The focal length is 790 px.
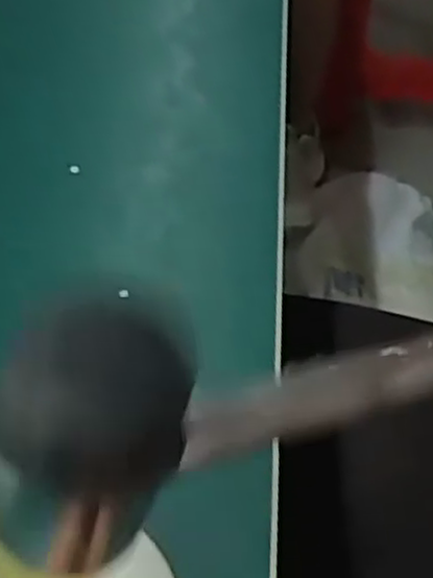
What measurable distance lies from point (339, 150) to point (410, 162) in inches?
5.60

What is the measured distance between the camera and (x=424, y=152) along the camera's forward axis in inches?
57.55

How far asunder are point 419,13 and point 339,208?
0.690 m

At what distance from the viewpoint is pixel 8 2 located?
0.410 meters

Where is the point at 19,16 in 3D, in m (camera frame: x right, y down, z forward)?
(-0.093, -0.128, 0.401)

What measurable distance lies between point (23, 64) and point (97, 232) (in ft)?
0.341

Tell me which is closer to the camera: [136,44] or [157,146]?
[157,146]

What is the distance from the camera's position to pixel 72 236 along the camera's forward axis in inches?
12.28

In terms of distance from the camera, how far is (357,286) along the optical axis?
1028 mm

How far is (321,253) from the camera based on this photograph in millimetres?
1085

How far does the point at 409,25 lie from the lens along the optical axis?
5.467ft

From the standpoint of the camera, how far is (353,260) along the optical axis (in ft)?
3.726

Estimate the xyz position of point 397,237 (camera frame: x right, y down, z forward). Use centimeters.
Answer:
(26.0, -7.3, 114.4)

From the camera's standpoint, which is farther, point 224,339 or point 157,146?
point 157,146

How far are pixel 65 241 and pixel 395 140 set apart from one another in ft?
4.001

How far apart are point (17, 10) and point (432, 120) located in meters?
1.125

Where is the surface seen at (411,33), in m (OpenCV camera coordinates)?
(0.403, -0.519, 1.684)

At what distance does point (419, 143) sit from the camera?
144.8 centimetres

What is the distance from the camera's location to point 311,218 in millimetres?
1144

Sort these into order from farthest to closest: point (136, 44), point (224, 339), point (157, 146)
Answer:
1. point (136, 44)
2. point (157, 146)
3. point (224, 339)

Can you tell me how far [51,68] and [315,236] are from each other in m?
0.789

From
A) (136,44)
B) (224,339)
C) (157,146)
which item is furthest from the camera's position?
(136,44)

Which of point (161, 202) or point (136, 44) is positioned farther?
point (136, 44)
